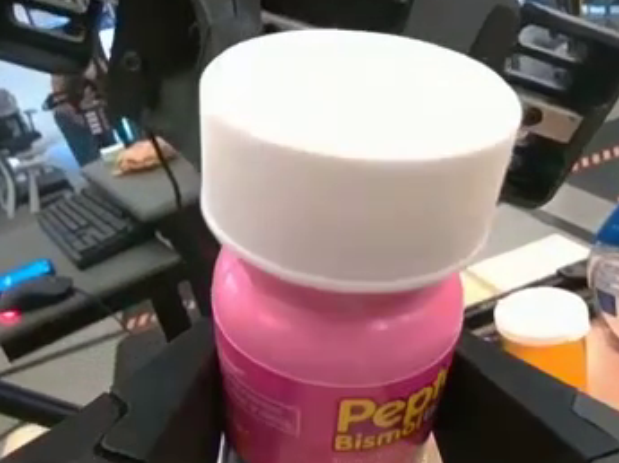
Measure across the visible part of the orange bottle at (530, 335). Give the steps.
Actual size ~ 4.2 cm
Edges: (498, 333), (585, 339)
Apparent size = sqrt((585 - 498)**2 + (339 - 333)**2) = 87 px
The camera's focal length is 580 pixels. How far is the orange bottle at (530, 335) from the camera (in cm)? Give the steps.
Distance = focal length * actual size / apparent size = 580 * 4.2 / 87 = 28.0 cm
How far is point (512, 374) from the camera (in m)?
0.079
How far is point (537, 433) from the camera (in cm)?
6.7
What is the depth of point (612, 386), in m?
0.308
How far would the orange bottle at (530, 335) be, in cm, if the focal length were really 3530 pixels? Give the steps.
Distance = focal length * actual size / apparent size = 3530 * 4.2 / 87 = 170.4 cm
